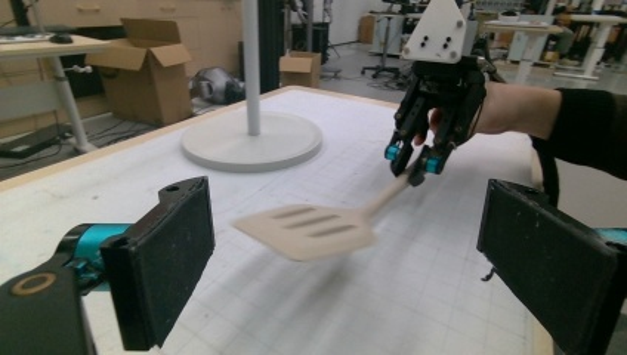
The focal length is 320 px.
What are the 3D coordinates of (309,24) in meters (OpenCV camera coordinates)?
(-0.043, -1.677, 3.505)

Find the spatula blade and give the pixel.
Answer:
(311, 230)

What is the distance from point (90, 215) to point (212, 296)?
0.582 feet

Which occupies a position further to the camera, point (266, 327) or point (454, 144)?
point (454, 144)

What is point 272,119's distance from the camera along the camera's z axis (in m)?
0.545

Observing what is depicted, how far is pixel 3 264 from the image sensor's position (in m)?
0.263

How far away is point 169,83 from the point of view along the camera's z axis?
2.164 m

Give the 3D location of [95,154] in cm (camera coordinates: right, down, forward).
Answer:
(-30.0, -3.2, 43.8)

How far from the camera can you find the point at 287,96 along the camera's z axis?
70.9cm

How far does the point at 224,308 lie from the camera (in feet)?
0.764

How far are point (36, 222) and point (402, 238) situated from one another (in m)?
0.355

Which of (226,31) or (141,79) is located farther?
(226,31)

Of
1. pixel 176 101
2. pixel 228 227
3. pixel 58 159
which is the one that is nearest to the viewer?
pixel 228 227

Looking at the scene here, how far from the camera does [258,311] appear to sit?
9.11 inches

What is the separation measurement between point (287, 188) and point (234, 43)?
3.314 m

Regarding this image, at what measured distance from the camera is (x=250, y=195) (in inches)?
14.22

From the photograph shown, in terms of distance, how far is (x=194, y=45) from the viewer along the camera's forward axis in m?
2.874

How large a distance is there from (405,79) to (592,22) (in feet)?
8.319
